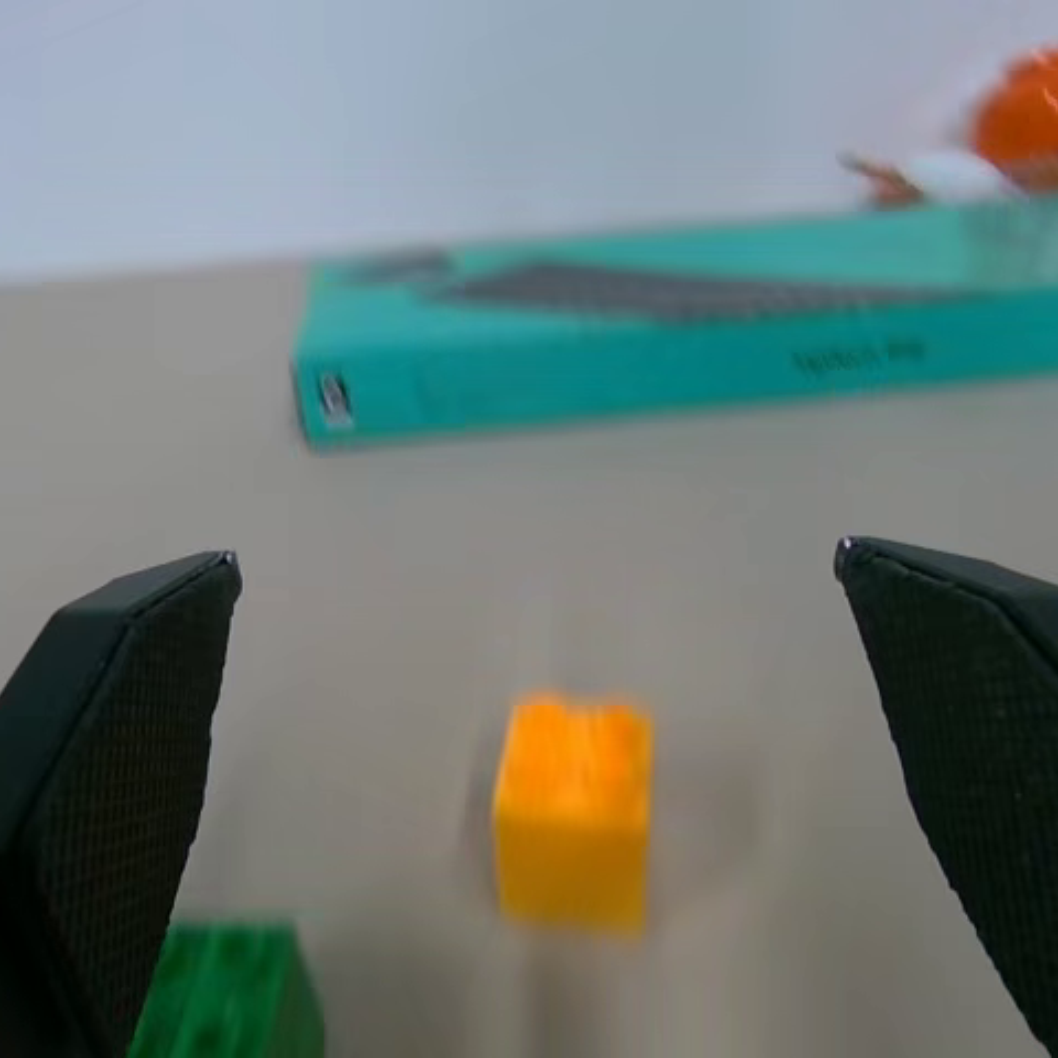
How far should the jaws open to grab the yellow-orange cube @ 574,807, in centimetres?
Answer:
3.1 cm
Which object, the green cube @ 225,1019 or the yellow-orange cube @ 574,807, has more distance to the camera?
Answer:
the yellow-orange cube
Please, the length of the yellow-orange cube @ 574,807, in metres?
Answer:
0.048 m
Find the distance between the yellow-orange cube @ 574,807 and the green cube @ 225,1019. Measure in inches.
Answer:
2.8 in
